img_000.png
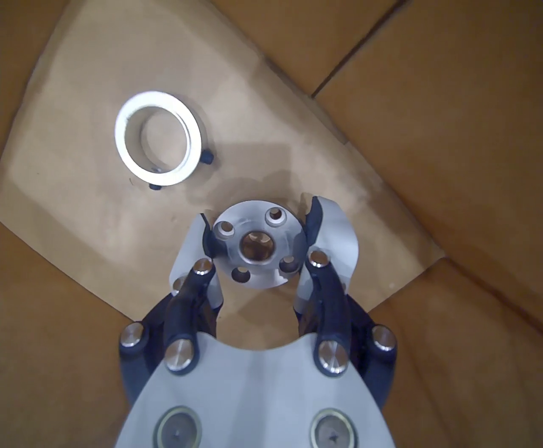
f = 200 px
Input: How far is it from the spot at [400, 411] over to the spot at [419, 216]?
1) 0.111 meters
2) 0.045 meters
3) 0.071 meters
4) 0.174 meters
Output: 1
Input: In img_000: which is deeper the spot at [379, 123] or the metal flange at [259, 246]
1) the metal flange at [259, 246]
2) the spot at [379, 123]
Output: 1
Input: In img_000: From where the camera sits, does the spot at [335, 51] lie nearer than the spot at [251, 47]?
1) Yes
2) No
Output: 1
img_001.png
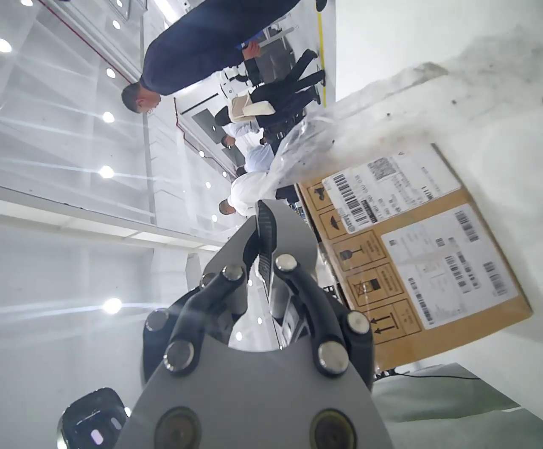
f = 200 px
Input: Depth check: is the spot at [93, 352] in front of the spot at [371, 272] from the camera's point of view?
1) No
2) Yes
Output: 1
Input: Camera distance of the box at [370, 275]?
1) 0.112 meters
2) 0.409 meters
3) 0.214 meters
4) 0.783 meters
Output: 3
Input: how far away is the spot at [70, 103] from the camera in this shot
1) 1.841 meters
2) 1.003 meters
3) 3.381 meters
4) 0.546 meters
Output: 3
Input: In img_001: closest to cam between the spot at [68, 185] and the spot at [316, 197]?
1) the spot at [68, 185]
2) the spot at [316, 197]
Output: 2
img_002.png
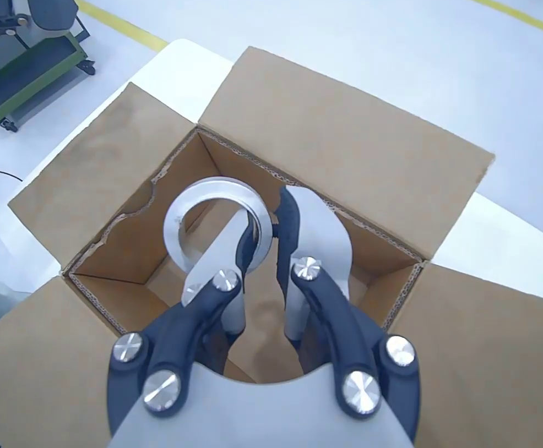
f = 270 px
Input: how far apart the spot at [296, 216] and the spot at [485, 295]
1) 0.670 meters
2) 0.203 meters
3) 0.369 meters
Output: 2
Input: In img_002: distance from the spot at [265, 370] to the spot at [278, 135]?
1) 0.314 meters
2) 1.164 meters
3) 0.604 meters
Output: 1
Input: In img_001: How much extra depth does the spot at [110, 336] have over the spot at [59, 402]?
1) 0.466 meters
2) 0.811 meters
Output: 2
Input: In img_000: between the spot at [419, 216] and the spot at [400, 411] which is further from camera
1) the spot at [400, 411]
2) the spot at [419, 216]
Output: 2
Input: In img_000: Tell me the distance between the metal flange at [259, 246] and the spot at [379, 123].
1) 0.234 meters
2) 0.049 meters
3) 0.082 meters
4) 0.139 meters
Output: 3
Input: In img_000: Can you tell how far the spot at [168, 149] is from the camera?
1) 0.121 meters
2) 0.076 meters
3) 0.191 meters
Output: 1
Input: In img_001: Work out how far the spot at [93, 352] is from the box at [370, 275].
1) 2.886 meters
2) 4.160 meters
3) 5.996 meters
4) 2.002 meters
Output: 2
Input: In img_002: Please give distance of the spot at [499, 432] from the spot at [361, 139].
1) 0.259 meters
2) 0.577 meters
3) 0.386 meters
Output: 1
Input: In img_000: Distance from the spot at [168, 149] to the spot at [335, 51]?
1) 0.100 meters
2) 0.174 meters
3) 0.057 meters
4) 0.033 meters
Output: 1
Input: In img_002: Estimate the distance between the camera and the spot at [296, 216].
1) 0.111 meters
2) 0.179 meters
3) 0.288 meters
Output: 1
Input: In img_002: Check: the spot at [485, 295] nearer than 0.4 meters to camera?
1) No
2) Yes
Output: 2
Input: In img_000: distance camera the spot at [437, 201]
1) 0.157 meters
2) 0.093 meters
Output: 2
